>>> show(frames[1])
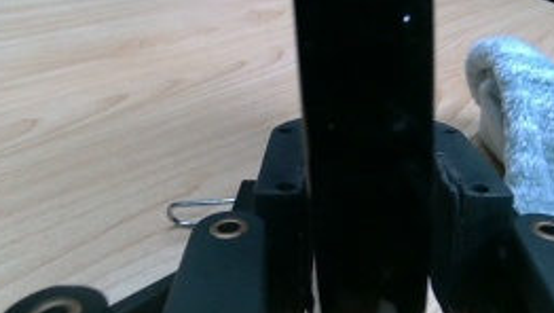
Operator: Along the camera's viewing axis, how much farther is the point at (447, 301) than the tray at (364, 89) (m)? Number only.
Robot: 0.021
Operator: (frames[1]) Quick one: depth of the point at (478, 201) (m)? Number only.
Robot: 0.071
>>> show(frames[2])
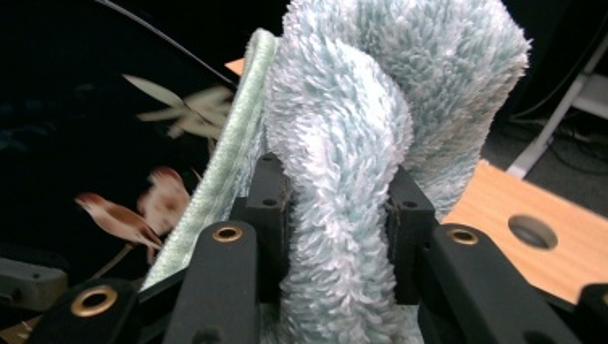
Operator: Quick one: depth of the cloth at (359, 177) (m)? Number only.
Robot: 0.081
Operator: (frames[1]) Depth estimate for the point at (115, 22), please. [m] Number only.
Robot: 0.360
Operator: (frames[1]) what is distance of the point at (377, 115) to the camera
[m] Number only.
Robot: 0.059
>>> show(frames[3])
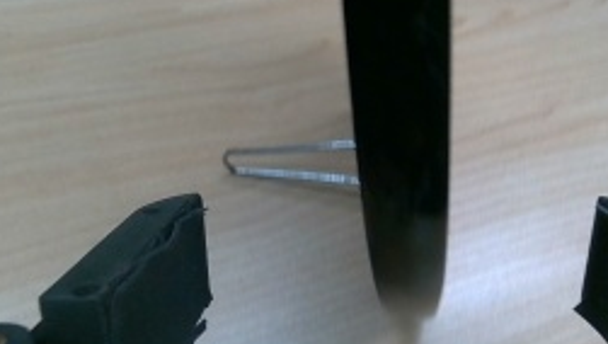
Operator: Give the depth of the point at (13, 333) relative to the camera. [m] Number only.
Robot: 0.065
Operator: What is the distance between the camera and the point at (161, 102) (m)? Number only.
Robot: 0.266
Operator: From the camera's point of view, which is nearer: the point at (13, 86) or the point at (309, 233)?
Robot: point at (309, 233)
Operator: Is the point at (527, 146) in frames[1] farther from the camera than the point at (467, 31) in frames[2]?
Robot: yes
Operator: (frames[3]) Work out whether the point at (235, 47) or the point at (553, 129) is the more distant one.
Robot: point at (235, 47)
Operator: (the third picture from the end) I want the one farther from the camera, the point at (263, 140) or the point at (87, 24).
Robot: point at (87, 24)
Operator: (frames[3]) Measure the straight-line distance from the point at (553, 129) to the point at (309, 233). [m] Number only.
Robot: 0.140
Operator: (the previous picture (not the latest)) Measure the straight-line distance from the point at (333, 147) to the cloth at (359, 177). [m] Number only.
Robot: 0.009
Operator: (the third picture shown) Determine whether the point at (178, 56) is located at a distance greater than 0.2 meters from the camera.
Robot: yes
